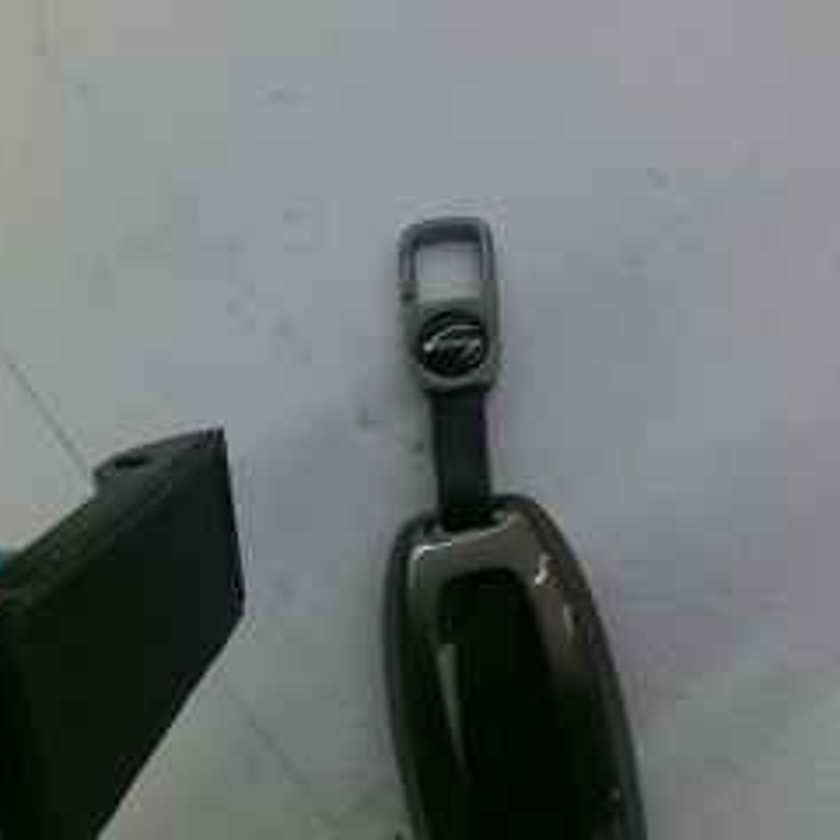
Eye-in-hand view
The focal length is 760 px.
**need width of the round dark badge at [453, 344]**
1.5 centimetres

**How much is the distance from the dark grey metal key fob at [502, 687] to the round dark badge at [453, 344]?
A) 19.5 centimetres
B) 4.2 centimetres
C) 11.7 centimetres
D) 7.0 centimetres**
D

